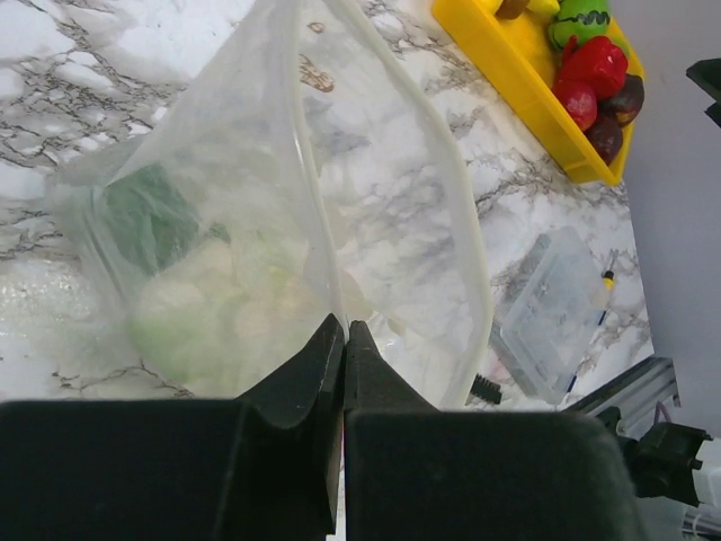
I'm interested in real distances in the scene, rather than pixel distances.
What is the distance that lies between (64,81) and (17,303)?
159 millimetres

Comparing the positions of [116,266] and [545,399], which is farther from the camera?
[545,399]

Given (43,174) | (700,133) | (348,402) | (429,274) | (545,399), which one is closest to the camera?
(348,402)

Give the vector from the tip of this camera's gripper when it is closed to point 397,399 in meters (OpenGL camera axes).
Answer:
(0.013, -0.004, 0.068)

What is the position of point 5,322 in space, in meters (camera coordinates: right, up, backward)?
(-0.231, -0.030, -0.282)

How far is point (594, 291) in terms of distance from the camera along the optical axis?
61.2 cm

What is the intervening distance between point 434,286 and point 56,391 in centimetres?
35.7

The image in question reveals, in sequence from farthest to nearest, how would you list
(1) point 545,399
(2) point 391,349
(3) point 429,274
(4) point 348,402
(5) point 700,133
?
(5) point 700,133 → (1) point 545,399 → (3) point 429,274 → (2) point 391,349 → (4) point 348,402

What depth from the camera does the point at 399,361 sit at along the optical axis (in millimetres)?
464

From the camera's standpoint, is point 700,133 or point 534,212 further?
point 700,133

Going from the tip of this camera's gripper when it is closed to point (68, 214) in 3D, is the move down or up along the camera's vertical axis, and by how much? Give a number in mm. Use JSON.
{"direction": "up", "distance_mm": 61}

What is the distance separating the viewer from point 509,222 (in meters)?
0.58

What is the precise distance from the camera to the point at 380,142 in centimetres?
47.2

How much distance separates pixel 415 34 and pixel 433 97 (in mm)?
75

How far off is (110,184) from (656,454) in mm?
632

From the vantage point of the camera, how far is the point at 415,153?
500 mm

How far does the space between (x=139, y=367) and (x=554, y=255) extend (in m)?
0.50

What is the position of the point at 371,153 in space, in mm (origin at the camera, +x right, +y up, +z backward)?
(8, 128, -464)

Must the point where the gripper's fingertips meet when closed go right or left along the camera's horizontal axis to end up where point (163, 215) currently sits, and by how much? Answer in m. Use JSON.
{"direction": "left", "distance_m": 0.133}

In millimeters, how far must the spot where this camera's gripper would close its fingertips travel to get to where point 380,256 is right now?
315

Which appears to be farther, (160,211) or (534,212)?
(534,212)

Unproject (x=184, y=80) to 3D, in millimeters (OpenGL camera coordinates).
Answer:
(-147, 160, -358)

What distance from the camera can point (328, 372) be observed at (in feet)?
0.31

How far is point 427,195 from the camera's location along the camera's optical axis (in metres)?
0.50

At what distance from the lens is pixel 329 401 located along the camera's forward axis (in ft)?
0.27

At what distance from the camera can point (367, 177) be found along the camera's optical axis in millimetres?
460

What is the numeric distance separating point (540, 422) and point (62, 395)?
1.139 feet
